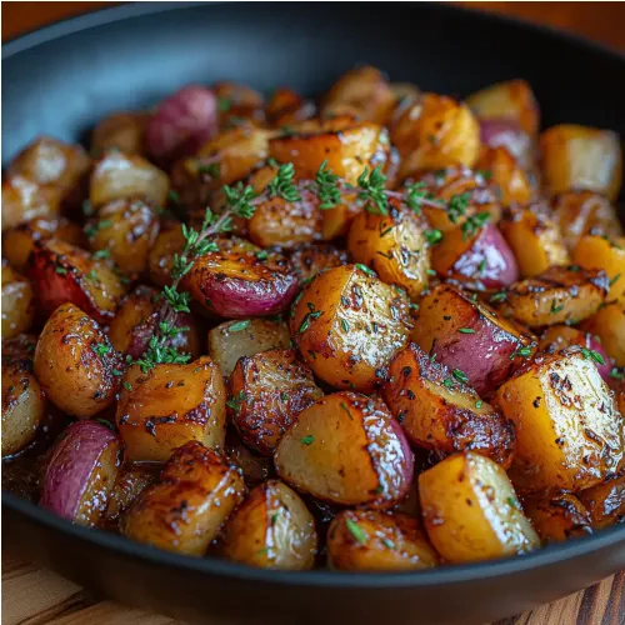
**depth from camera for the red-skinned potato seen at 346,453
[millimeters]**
about 366mm

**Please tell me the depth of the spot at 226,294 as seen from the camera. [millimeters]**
about 406mm

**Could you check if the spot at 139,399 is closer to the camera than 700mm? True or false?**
true

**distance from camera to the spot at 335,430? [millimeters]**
about 371mm

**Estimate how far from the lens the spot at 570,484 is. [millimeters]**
about 386mm

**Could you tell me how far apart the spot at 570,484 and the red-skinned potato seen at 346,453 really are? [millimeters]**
about 74mm

